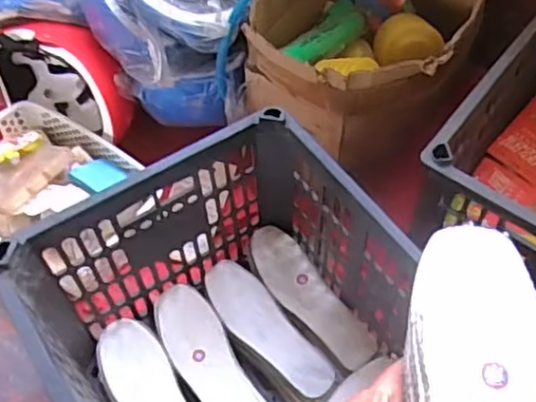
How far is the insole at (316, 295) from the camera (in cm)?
83.8
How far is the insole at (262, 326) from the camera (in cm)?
81.5
